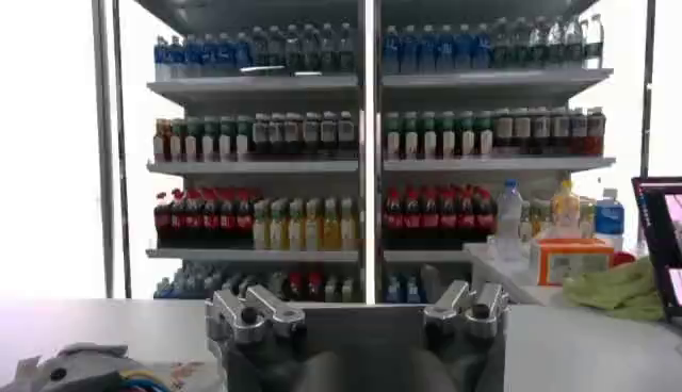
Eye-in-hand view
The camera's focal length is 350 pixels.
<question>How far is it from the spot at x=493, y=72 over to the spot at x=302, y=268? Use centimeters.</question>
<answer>113.2 cm</answer>
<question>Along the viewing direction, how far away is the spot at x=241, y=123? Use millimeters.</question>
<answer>1471 mm</answer>
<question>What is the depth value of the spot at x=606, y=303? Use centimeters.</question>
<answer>62.4 cm</answer>
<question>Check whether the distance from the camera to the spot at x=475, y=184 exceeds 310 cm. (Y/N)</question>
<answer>N</answer>
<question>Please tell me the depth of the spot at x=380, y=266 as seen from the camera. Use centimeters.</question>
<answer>131.9 cm</answer>
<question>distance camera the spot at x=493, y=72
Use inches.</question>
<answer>53.3 in</answer>
